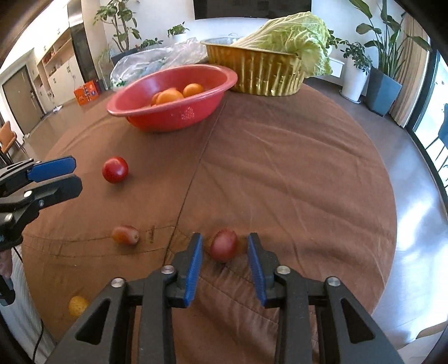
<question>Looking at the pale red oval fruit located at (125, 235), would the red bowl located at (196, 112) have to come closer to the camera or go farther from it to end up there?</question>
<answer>closer</answer>
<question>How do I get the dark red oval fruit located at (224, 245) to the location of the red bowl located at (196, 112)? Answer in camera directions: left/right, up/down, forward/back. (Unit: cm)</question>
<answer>3.4 left; 13.4 up; 7.5 forward</answer>
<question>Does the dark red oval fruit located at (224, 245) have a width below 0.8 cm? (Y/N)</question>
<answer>N</answer>
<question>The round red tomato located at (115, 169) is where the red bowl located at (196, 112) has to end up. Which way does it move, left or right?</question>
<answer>left</answer>
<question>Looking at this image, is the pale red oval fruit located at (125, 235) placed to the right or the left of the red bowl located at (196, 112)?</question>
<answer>left</answer>
